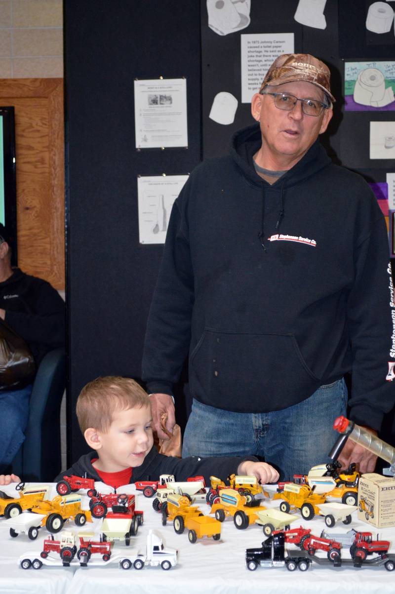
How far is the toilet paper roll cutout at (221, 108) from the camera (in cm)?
275.8
